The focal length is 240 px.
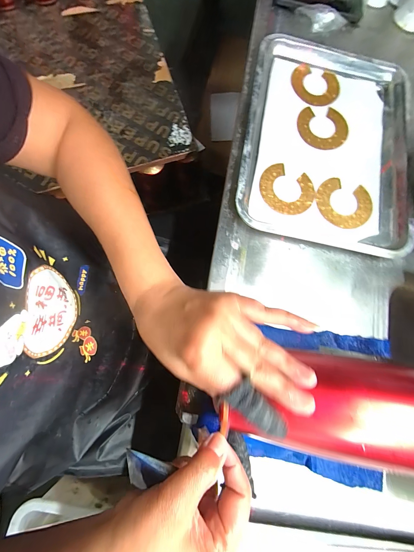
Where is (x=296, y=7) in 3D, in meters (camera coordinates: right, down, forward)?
(0.158, -0.482, 0.438)

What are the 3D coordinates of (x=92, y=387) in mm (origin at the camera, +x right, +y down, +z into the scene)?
(-148, 144, 303)

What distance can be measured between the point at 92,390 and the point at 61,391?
0.095 metres

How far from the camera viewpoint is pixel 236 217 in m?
0.329

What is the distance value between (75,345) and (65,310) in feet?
0.130

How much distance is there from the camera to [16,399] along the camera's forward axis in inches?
7.56

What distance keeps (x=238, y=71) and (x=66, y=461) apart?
1376mm

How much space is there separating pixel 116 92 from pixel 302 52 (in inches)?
15.33

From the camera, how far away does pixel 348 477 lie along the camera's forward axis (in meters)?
0.288

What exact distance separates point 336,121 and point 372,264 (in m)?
0.236

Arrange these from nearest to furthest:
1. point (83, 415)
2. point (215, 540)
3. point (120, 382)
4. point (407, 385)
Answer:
point (215, 540)
point (407, 385)
point (83, 415)
point (120, 382)

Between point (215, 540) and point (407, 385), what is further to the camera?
point (407, 385)

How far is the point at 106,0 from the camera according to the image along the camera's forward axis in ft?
1.974

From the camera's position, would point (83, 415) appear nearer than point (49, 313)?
No

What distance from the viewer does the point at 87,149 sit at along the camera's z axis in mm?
234

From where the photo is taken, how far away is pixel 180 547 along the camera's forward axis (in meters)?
0.164

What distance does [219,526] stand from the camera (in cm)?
17.5

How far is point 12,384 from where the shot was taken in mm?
188

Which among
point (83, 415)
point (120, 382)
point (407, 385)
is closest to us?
point (407, 385)

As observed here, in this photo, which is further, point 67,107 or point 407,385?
point 67,107

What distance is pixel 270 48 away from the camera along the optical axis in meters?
0.397

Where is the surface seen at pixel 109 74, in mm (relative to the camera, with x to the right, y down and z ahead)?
(-225, -464, 539)

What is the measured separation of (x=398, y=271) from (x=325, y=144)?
0.221 metres
